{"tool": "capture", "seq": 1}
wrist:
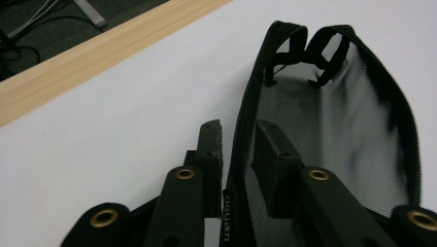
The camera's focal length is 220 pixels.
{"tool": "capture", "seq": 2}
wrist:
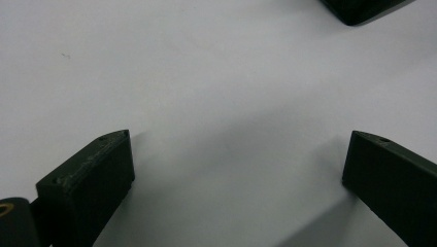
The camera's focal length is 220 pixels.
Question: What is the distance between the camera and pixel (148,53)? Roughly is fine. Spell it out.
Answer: one hundred thirty-three millimetres

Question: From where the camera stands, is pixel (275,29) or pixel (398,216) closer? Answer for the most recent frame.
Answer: pixel (398,216)

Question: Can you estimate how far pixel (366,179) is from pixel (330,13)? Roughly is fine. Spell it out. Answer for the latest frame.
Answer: one hundred twenty millimetres

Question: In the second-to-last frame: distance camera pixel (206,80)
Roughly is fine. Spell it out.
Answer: two hundred twenty-eight millimetres

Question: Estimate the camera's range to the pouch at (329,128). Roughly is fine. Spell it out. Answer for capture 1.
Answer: one hundred ninety-two millimetres

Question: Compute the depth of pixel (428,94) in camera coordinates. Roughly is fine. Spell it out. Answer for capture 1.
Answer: two hundred five millimetres

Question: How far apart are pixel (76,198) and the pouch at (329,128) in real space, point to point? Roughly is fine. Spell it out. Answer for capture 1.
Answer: two hundred thirteen millimetres

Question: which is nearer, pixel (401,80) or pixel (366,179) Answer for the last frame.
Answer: pixel (366,179)

